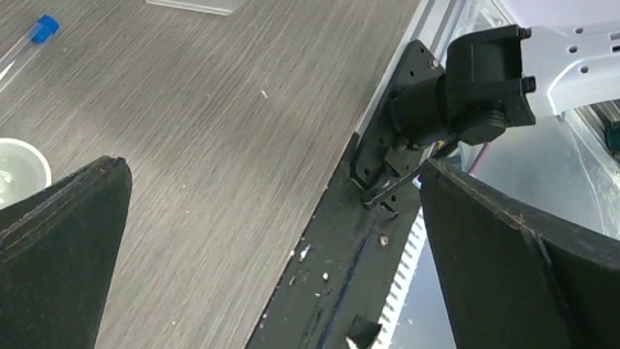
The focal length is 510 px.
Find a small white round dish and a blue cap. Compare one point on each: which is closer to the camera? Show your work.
Small white round dish: pixel (4, 170), depth ~ 28.5 cm
Blue cap: pixel (46, 27), depth ~ 33.0 cm
Depths: 28.5 < 33.0
Answer: small white round dish
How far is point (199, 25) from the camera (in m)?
0.415
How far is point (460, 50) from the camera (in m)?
0.440
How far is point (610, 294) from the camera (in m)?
0.065
